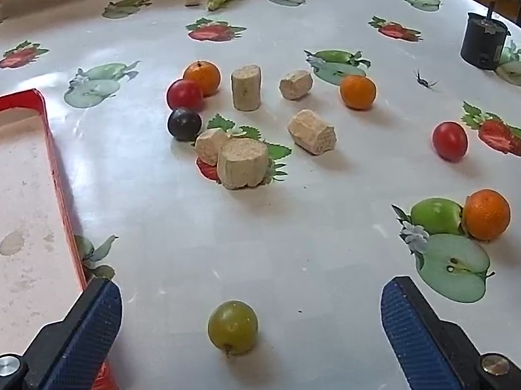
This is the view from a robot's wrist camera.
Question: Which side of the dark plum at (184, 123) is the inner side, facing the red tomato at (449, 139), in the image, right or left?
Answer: right

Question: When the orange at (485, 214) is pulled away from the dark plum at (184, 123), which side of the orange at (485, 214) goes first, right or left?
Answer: right

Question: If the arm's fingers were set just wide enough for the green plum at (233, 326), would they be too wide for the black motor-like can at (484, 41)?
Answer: no

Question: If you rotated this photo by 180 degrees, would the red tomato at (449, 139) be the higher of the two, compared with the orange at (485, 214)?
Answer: no

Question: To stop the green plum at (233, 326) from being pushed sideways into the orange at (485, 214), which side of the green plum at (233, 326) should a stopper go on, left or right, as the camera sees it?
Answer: right

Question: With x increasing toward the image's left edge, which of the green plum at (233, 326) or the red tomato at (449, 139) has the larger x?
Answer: the green plum

